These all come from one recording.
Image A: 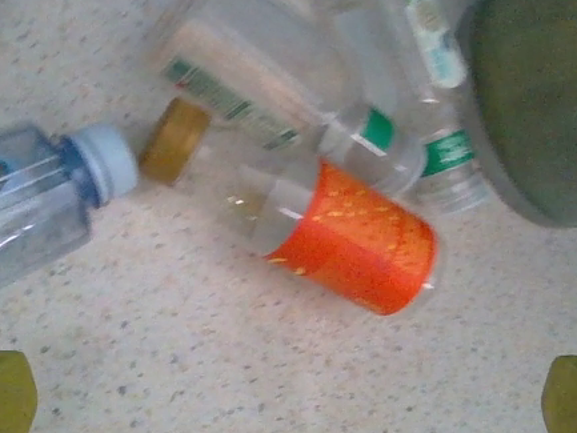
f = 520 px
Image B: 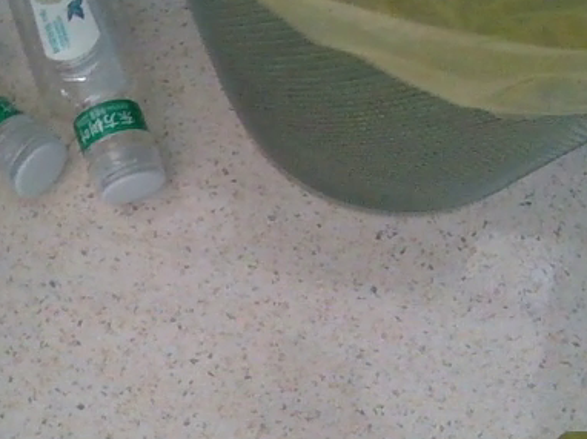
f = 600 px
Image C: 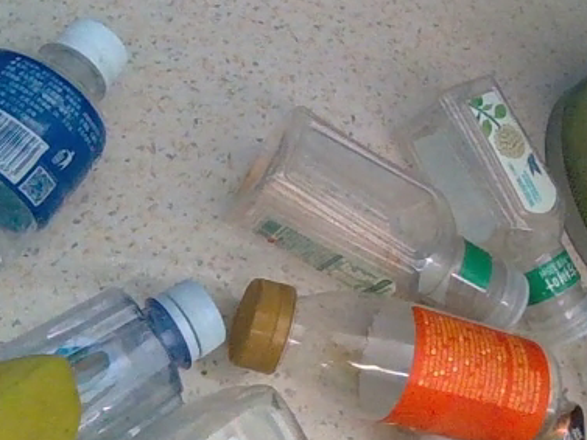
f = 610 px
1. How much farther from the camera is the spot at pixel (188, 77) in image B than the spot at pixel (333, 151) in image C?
3.4 inches
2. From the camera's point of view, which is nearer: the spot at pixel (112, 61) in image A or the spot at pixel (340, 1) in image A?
the spot at pixel (112, 61) in image A
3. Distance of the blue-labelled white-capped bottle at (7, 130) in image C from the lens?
9.0 inches
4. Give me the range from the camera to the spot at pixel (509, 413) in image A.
14.6 inches
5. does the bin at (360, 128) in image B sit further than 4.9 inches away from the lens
yes
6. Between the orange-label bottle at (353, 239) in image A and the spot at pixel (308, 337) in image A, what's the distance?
3.0 inches
